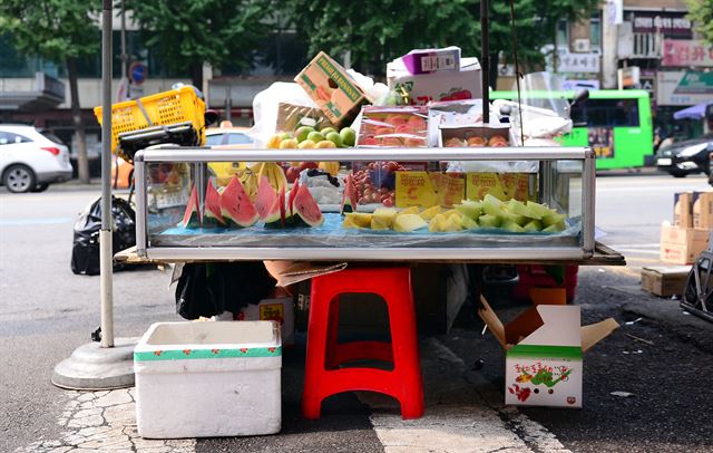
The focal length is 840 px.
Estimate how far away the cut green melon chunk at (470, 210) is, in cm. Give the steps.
Endpoints: (455, 207), (482, 207)
Actual size ≈ 12.5 cm
Size in the image = 482 − 455 = 27 px
Distance = focal length × actual size / size in the image = 840 × 12.5 / 27 = 388.9 cm
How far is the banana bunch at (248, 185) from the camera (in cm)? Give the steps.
Endpoints: (242, 171), (254, 199)
Actual size ≈ 14.3 cm
Size in the image = √((254 − 242)² + (199 − 171)²) = 30 px
Distance = focal length × actual size / size in the image = 840 × 14.3 / 30 = 400.4 cm
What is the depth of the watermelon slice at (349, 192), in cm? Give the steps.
Endpoints: (350, 174), (348, 213)
Actual size ≈ 18.3 cm
Size in the image = √((350 − 348)² + (213 − 174)²) = 39 px
Distance = focal length × actual size / size in the image = 840 × 18.3 / 39 = 394.2 cm
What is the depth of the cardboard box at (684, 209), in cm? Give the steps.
Endpoints: (683, 191), (682, 227)
Actual size ≈ 33.7 cm
Size in the image = √((683 − 682)² + (227 − 191)²) = 36 px
Distance = focal length × actual size / size in the image = 840 × 33.7 / 36 = 786.3 cm
